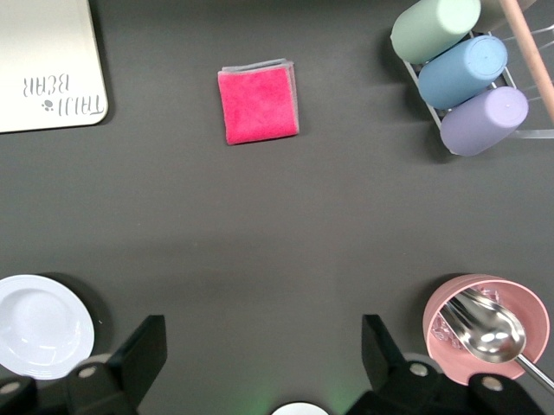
Tell me the distance from the viewpoint to the plate near (42, 325). Give it in cm.
=> about 65.2 centimeters
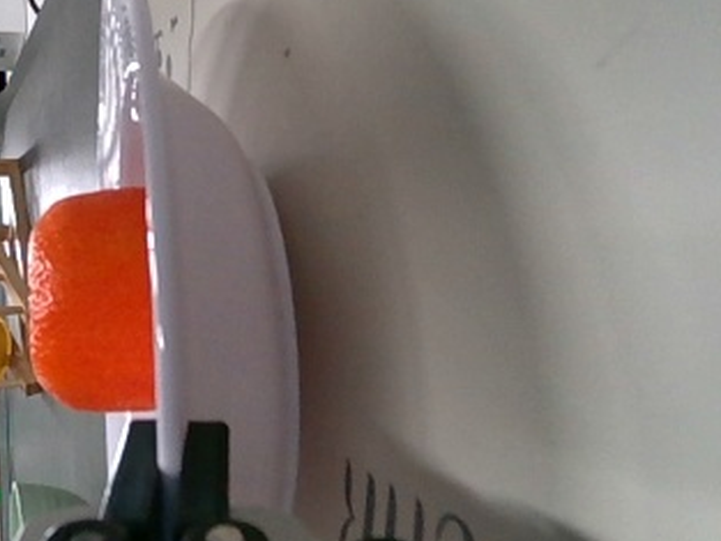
Tell me the distance from the viewpoint to the orange near (95, 300). Give it in cm.
=> about 22.7 centimeters
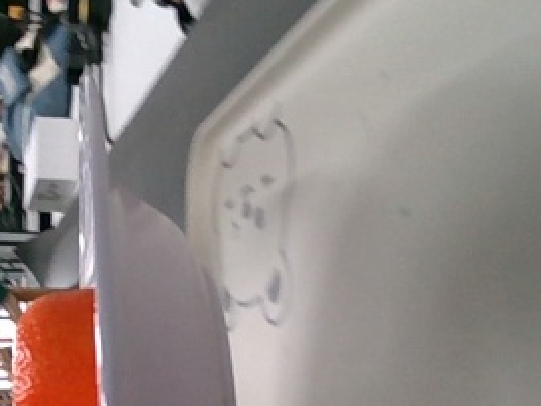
Tell me the distance from the viewpoint to the plate near (180, 372). Give it in cm.
=> about 17.1 centimeters
